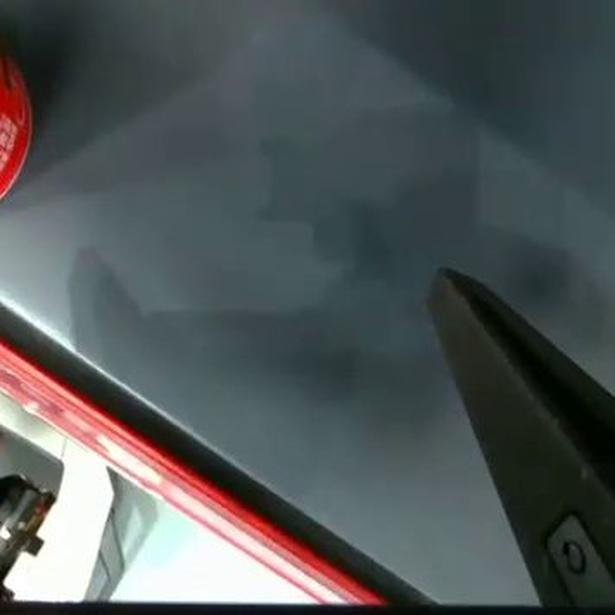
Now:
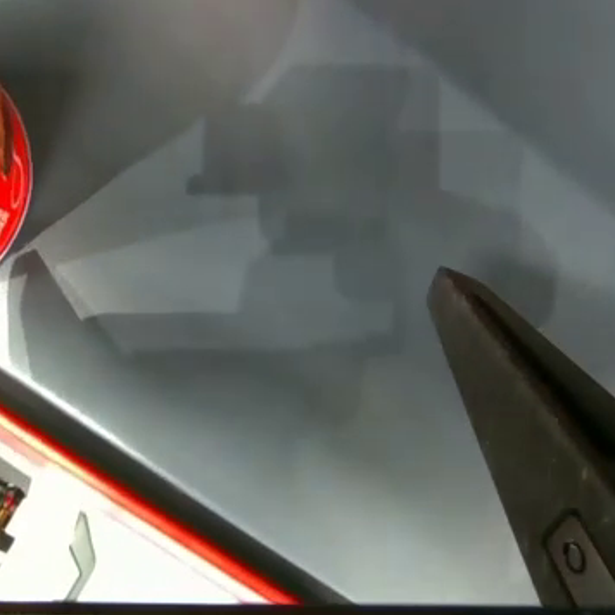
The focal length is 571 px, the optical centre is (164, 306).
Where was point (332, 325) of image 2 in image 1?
[313, 255]
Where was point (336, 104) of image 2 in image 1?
[315, 65]
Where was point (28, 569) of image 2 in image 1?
[56, 572]
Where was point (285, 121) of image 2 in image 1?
[270, 80]
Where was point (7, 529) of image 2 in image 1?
[38, 534]
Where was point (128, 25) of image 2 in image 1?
[136, 1]
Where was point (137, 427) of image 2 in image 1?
[139, 339]
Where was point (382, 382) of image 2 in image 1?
[360, 307]
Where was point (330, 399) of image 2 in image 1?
[312, 321]
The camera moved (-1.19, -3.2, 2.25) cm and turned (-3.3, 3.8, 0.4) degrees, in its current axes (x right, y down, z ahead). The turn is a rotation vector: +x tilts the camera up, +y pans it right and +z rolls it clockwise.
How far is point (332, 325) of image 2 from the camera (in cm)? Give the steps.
In image 1: (313, 255)
Lens distortion: small
With the camera's turn undone = (313, 255) rotated by (3.3, -3.8, -0.4) degrees = (274, 222)
Parallax in y = 222 - 325 = -103 px
Pixels from centre = 222 - 306 = -84 px
Depth = (focal length · move down - pixels from centre · move ahead) / parallax = (571 · (-3.2) - (-84) · 2.25) / (-103) = (-1827.2 - (-189)) / (-103) = -1638.2 / (-103) = 15.9 cm
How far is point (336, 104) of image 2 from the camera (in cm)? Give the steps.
In image 1: (315, 65)
Lens distortion: small
With the camera's turn undone = (315, 65) rotated by (3.3, -3.8, -0.4) degrees = (277, 28)
Parallax in y = 28 - 104 = -76 px
Pixels from centre = 28 - 306 = -278 px
Depth = (focal length · move down - pixels from centre · move ahead) / parallax = (571 · (-3.2) - (-278) · 2.25) / (-76) = (-1827.2 - (-625.5)) / (-76) = -1201.7 / (-76) = 15.8 cm
